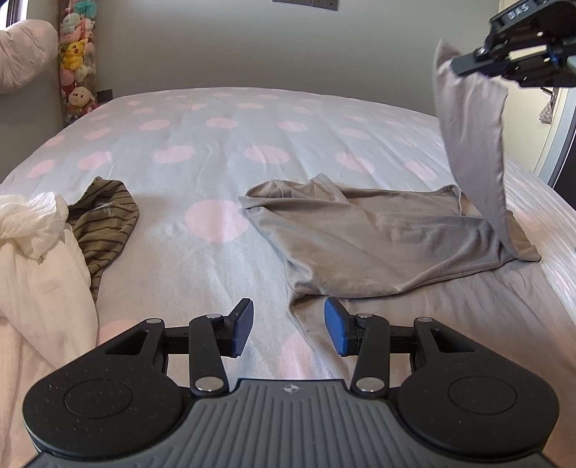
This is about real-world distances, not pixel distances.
The direct distance between point 127,61 and point 89,142 works out to 144.0 cm.
The camera sees point 79,210 at a depth of 23.1 cm.
Point 398,158 is at a depth of 51.5 cm.
The z-distance from the camera to point 108,302 is 19.1 cm.
The image puts point 89,142 at a depth of 44.7 cm.
Comparing how far point 348,56 and point 441,188 are from the camera, the farther is point 348,56.
The distance from the camera to point 127,61 comes out to 131.6 cm.
In the real scene, point 398,158 and point 441,188 are separated by 13.0 cm, point to point.
